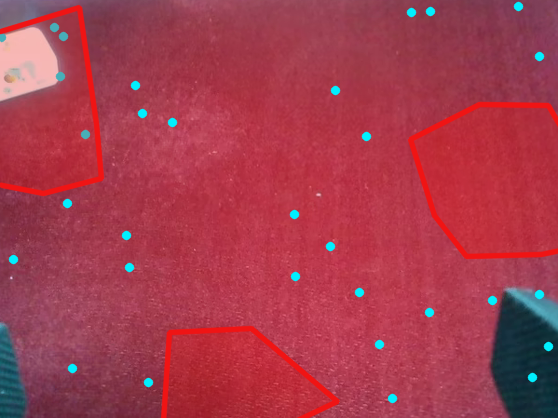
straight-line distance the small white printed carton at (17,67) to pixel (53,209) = 6.4 in.
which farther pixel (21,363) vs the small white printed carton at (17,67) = The small white printed carton at (17,67).
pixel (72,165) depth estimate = 19.3 in.
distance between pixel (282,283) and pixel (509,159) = 7.9 in.
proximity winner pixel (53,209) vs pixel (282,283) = Pixel (282,283).
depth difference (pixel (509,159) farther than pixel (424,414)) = 4.0 in.
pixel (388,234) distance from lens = 16.4 in.
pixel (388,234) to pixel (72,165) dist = 10.7 in.
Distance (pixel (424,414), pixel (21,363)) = 10.4 in.
